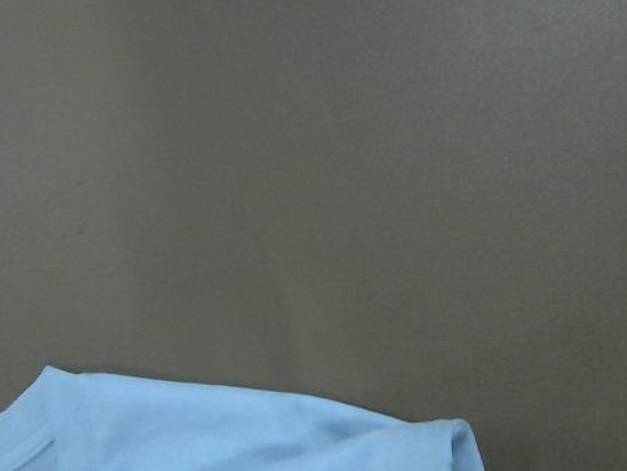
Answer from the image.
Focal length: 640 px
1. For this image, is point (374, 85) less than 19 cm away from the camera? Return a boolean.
false
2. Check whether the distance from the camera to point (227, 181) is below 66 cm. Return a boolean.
true
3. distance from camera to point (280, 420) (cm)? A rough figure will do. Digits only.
24
